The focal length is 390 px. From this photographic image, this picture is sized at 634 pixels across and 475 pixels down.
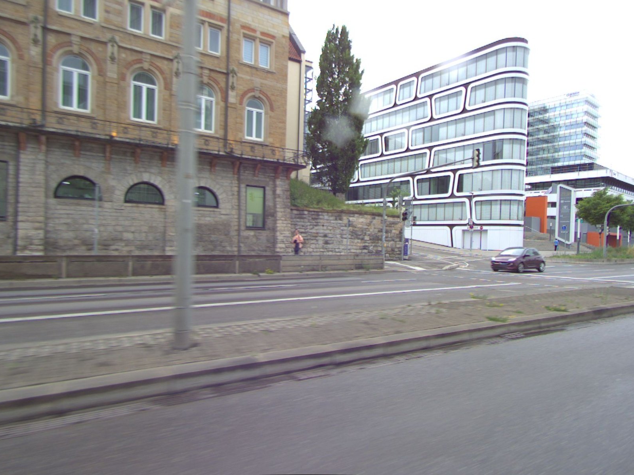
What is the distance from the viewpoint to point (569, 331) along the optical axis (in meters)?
6.92

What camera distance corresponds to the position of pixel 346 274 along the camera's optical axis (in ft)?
57.7

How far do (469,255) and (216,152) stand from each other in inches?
929

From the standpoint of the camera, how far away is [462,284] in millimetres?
14366

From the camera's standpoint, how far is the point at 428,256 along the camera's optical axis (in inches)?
1203

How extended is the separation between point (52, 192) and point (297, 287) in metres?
12.0

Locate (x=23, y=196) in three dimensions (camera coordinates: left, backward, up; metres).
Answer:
(12.02, -15.75, 1.63)

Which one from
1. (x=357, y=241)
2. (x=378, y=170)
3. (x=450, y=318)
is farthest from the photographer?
(x=378, y=170)

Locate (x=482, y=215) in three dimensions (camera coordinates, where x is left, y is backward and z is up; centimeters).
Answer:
(-2065, -4904, 268)

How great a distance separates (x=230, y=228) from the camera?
67.8 feet

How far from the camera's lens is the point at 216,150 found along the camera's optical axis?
20248 mm

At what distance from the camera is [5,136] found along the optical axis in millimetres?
15728

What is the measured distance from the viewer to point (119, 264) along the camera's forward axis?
14.4 m

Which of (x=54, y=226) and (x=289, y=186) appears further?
(x=289, y=186)

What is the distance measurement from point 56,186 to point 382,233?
1832 centimetres

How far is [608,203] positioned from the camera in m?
38.1

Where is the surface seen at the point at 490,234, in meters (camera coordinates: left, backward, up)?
(-21.19, -48.06, 0.36)

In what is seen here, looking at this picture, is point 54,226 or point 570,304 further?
point 54,226

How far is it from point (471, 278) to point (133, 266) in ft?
45.6

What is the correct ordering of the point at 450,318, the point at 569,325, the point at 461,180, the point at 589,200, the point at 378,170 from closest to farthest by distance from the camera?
the point at 450,318 < the point at 569,325 < the point at 589,200 < the point at 461,180 < the point at 378,170

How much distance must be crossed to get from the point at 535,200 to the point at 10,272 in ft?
269

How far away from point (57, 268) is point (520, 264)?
76.4 feet

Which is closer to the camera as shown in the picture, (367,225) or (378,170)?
(367,225)
